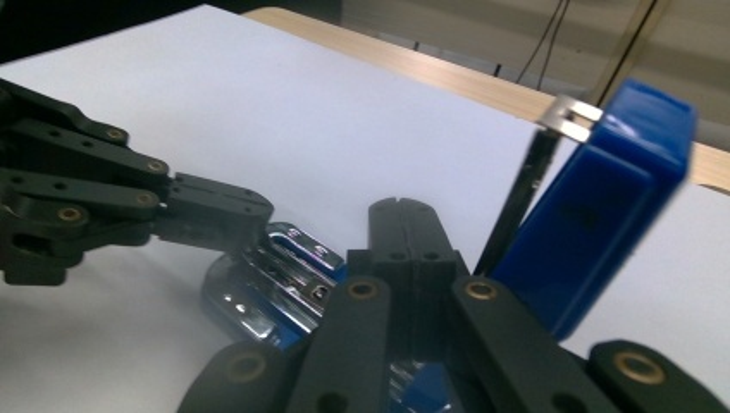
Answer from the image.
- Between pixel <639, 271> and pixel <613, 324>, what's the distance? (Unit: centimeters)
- Close to 4.2 cm.
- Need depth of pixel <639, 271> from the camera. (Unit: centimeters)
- 19.8 cm.
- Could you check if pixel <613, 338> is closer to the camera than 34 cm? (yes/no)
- yes
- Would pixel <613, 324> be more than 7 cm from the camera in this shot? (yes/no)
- yes
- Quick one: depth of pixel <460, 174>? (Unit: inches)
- 9.8 in.
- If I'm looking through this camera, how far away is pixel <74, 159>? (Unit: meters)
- Somewhere near 0.137 m.
